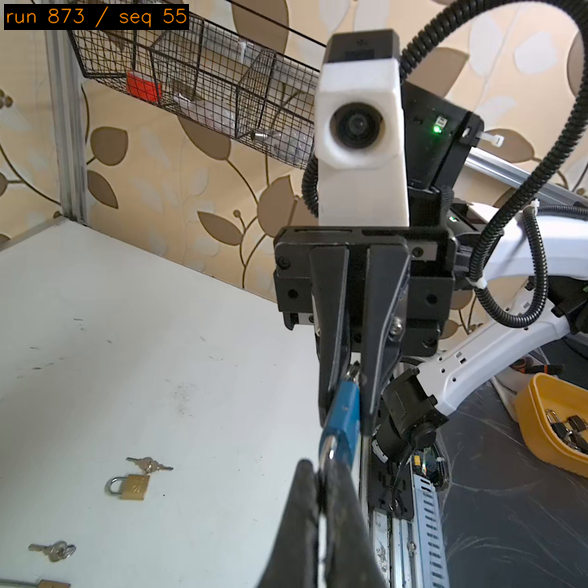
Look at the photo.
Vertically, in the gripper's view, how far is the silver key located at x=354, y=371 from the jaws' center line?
Up by 0.5 centimeters

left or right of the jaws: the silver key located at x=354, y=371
Right

